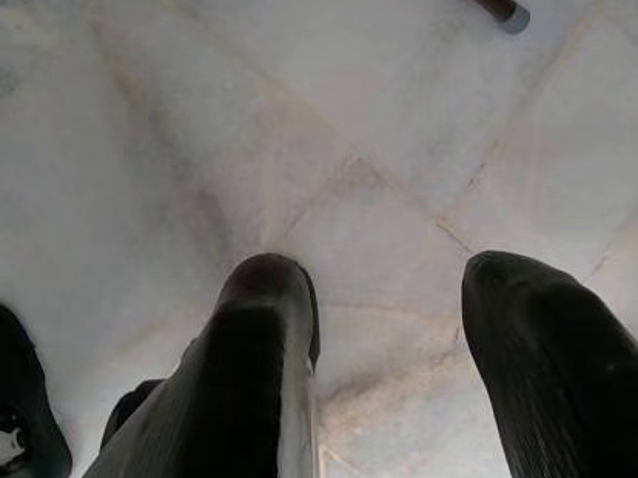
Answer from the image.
Q1. the depth at the spot at column 438, row 10?
A1. 0.626 m

Q2. Quick one: depth of the spot at column 120, row 267?
A2. 0.631 m

Q3. Let me know the depth of the spot at column 521, row 53.
A3. 0.624 m

Q4. So how far away from us is the spot at column 402, row 190 in this picture?
A4. 0.626 m

Q5. Judge whether the spot at column 537, row 187 lies more than 1 m away from the camera. Return a boolean.
A5. false

Q6. What depth does the camera see the spot at column 554, row 43 at?
A6. 0.624 m

Q7. What is the distance between the camera and the spot at column 501, row 154?
A7. 0.624 m

